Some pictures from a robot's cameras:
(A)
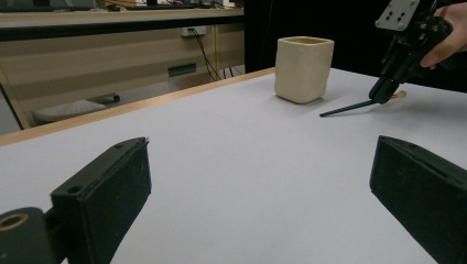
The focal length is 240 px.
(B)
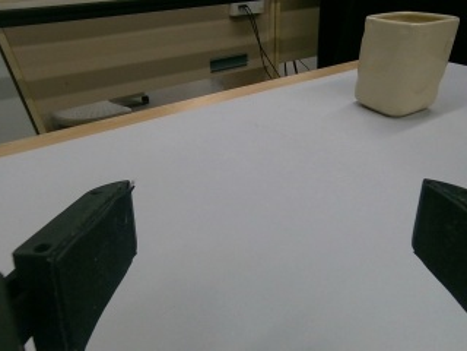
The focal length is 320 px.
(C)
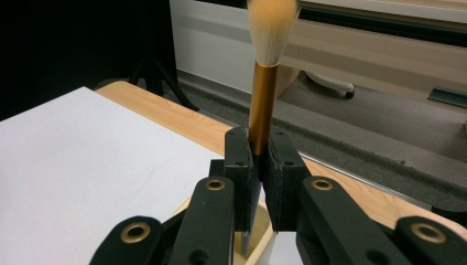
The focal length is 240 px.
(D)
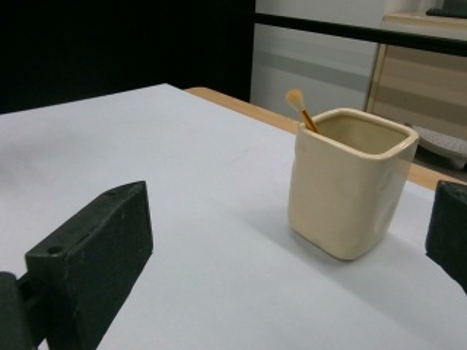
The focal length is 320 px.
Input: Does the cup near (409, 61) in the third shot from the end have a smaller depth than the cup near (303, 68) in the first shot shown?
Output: Yes
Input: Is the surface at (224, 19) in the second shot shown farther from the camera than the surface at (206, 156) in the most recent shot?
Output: Yes
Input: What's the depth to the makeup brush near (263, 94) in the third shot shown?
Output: Approximately 8.4 cm
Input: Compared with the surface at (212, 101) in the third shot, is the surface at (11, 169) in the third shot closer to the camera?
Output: Yes
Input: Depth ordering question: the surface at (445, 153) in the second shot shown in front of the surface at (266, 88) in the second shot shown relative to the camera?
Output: Yes
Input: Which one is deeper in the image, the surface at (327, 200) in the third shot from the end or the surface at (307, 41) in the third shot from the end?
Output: The surface at (307, 41) in the third shot from the end
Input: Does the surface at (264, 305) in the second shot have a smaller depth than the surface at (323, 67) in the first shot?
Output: Yes
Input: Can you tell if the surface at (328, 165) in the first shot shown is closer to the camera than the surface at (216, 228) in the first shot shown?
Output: No
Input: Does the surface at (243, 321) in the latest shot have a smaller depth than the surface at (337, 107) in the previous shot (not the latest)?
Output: Yes
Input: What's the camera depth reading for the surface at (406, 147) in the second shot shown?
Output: Approximately 32.7 cm
